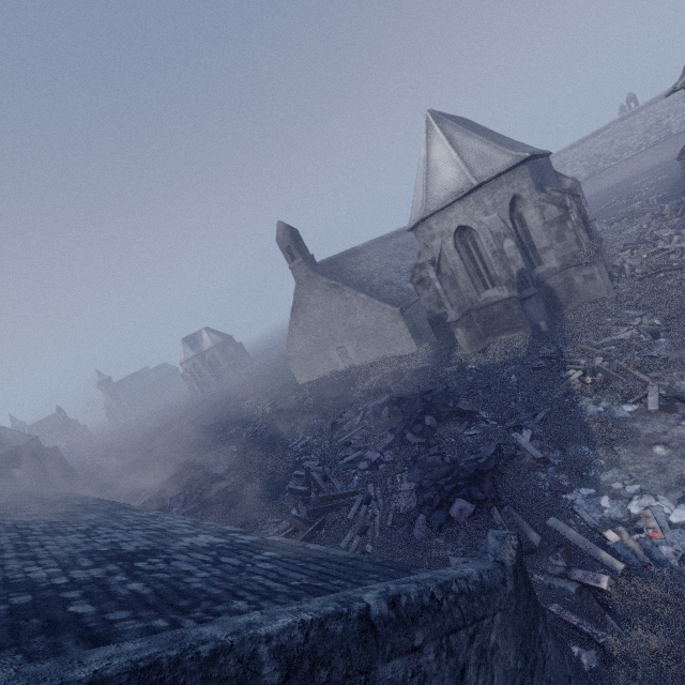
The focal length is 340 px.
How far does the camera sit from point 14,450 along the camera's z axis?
3797 cm

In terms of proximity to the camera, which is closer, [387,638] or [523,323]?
[387,638]

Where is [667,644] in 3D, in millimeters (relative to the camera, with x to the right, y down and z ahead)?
(4538, 4224, 4785)

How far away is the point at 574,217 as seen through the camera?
595 inches

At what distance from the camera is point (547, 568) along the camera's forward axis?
246 inches

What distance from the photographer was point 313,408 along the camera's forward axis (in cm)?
2373

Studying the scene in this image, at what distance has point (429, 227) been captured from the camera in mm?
17188

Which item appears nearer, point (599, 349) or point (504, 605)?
point (504, 605)

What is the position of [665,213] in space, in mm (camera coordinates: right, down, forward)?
(21464, -8579, 22781)

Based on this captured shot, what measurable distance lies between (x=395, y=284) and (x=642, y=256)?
15134mm

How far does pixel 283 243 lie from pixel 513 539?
26.5 metres

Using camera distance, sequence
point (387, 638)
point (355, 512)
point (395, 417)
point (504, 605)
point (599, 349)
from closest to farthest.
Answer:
point (387, 638), point (504, 605), point (355, 512), point (599, 349), point (395, 417)

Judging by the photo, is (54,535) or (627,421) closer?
(54,535)

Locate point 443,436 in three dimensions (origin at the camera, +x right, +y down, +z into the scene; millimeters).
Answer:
(3511, 3251, 11891)

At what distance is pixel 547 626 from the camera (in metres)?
3.77

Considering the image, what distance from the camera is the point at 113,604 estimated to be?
2840mm

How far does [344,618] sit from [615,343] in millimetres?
14259

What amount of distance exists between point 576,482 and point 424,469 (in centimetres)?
406

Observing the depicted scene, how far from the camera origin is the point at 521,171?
1561 centimetres

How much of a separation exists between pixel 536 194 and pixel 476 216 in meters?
2.98

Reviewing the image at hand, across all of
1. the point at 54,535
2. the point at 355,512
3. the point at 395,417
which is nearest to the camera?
the point at 54,535

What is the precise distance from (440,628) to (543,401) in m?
10.1

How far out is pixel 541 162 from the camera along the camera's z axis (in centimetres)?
1923
